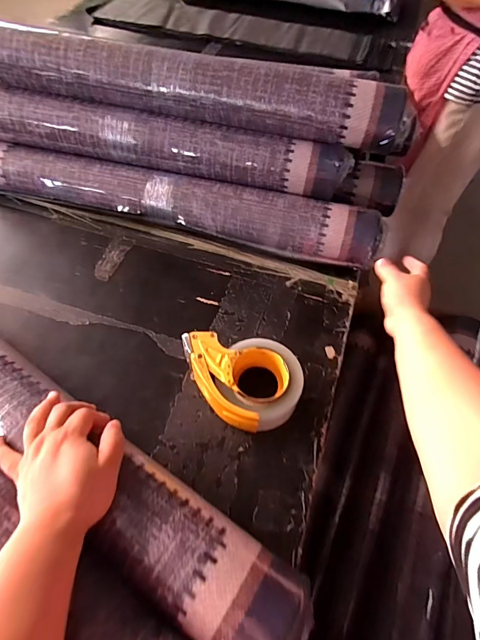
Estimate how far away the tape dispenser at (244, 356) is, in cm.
50.8
